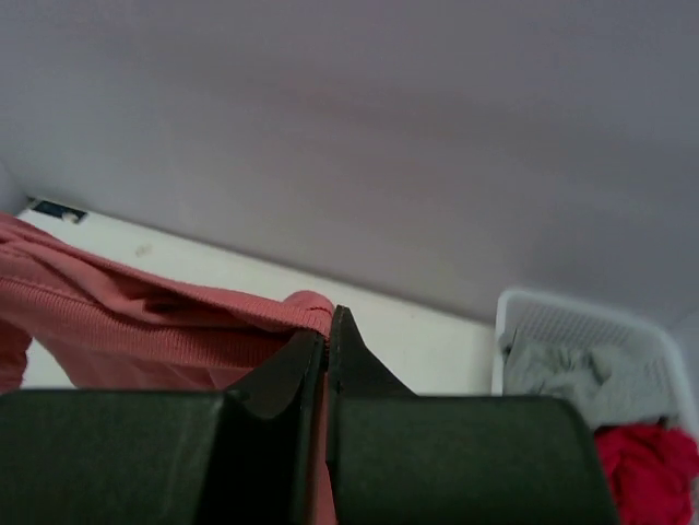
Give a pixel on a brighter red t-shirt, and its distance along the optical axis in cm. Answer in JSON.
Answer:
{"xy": [650, 461], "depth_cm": 50.0}

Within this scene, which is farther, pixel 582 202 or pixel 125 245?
pixel 125 245

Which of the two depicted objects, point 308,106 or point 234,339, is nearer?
point 234,339

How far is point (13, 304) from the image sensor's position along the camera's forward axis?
0.522 ft

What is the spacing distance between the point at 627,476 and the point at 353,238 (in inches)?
18.88

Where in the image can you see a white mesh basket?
[579, 312]

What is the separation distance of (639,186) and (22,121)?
3.011 ft

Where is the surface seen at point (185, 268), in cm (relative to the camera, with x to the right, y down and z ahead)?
(-29.8, -0.1, 77.2)

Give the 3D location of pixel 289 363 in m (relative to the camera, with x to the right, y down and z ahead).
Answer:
(-0.013, 0.020, 0.093)

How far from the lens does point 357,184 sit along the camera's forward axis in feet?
1.998

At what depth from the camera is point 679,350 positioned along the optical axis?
0.617m

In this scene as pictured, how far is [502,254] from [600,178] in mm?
171

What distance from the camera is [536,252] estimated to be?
0.614 meters

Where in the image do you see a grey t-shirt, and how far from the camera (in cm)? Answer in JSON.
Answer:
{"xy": [563, 373], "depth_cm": 57.4}

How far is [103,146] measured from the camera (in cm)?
69.0

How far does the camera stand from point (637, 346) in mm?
632

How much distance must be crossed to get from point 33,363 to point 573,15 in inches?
32.32

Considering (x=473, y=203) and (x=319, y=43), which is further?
(x=473, y=203)

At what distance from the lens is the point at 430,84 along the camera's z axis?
0.476 meters

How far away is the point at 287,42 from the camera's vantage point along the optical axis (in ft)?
1.587
